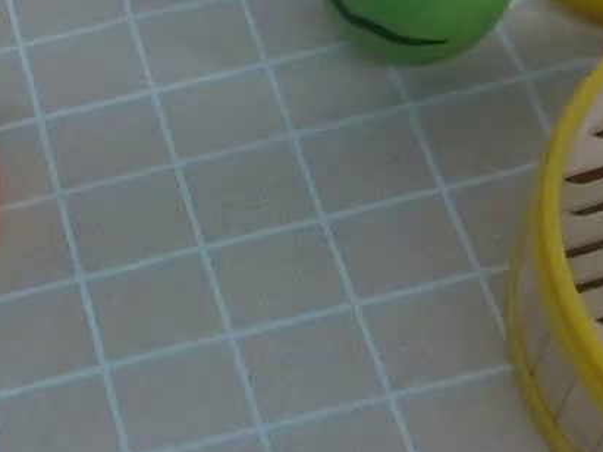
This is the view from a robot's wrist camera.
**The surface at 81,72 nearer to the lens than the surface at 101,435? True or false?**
false

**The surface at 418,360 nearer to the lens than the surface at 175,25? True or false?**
true

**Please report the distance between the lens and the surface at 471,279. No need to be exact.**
20 inches.

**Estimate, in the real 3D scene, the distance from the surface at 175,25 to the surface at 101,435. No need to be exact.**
approx 7 inches

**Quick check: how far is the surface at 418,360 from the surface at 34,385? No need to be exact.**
That's roughly 5 inches.

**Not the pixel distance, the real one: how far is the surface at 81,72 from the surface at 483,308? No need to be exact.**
Close to 7 inches.

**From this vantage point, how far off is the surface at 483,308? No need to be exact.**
19 inches from the camera.

